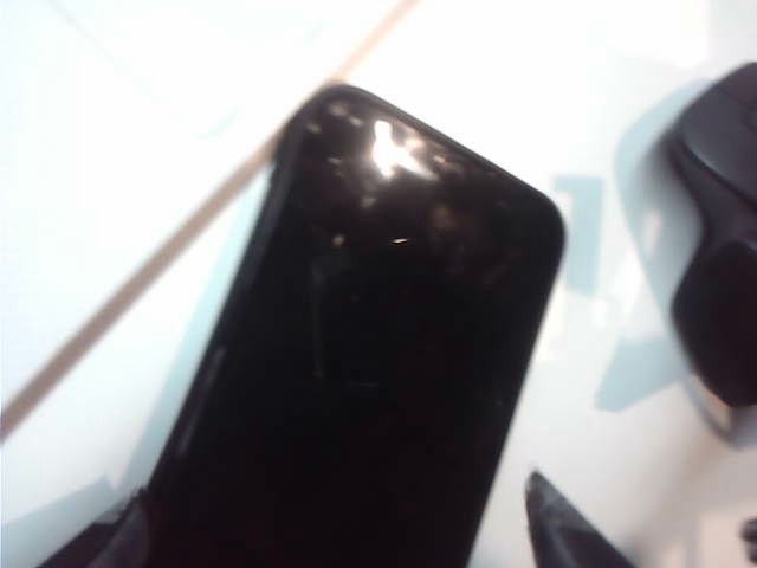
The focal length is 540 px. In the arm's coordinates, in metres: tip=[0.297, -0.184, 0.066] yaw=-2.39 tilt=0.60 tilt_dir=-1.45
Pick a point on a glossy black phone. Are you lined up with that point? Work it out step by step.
Glossy black phone: pixel (337, 438)
Where the gripper would land if lowered straight down: (296, 443)
Offset right in the image: about 0.010 m
Offset up in the image: about 0.000 m
Image right, in the arm's axes = (cos(yaw), sin(yaw)) = (cos(-2.39), sin(-2.39)) = (-0.731, -0.683)
Image up, in the arm's axes = (-sin(yaw), cos(yaw)) = (0.683, -0.731)
Move = offset right * image right + offset up * image up = 0.010 * (-0.731, -0.683) + 0.000 * (0.683, -0.731) = (-0.007, -0.007) m
Goal = tip + move = (0.297, -0.184) + (-0.007, -0.007) = (0.290, -0.191) m
Distance to move = sqrt((-0.007)^2 + (-0.007)^2) = 0.010 m
Lined up (within 0.02 m)? 0.010 < 0.02, so yes
